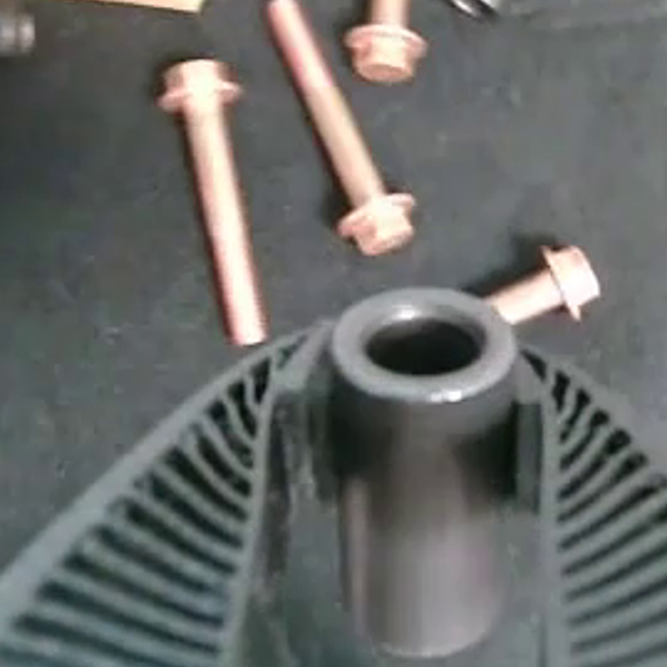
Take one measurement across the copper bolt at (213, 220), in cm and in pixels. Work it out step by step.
True size ≈ 7.1 cm
Edges: (195, 60), (226, 328)
Size in the image = √((226 − 195)² + (328 − 60)²) = 270 px
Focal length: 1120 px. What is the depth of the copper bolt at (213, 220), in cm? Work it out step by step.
Depth = focal length × true size / size in the image = 1120 × 7.1 / 270 = 29.5 cm
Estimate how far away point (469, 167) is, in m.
0.313
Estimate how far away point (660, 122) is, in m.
0.320
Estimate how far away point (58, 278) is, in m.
0.301
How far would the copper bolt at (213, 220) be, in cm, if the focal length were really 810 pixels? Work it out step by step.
Depth = focal length × true size / size in the image = 810 × 7.1 / 270 = 21.3 cm
